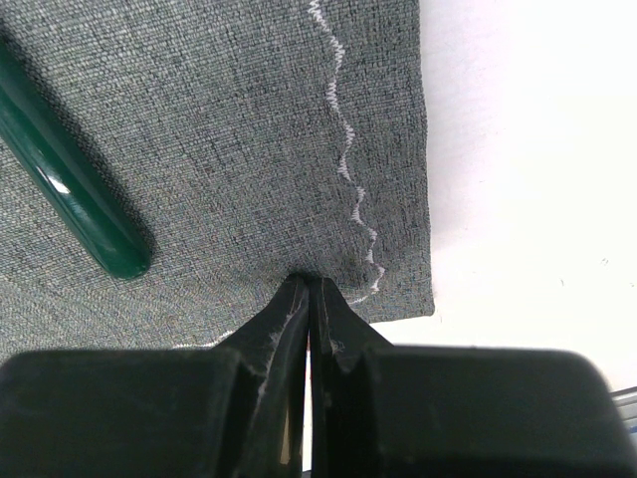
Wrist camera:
Estimate the distance between the camera and the knife handle at pixel (70, 179). Answer: 10.2 centimetres
What's the camera's distance to the point at (555, 439)? Answer: 2.9 centimetres
Tell me which of the point at (24, 247) and the point at (173, 45) sits nearer to the lens. Answer: The point at (173, 45)
Compare the depth of the point at (169, 272) and the point at (71, 179). Which is farther? Answer: The point at (169, 272)
i need the depth for the point at (274, 28) Answer: 9.2 centimetres
Depth of the point at (261, 115) from the viewer? Answer: 10.6 centimetres
